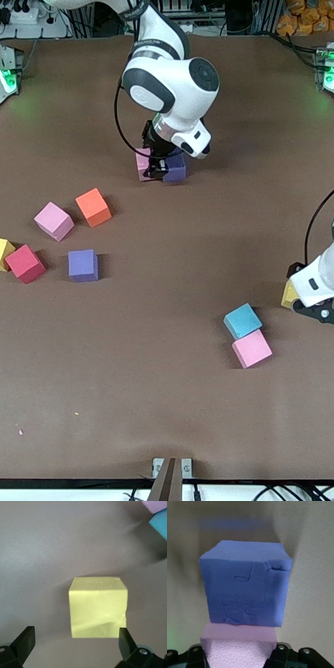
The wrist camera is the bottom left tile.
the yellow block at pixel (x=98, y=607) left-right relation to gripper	Right
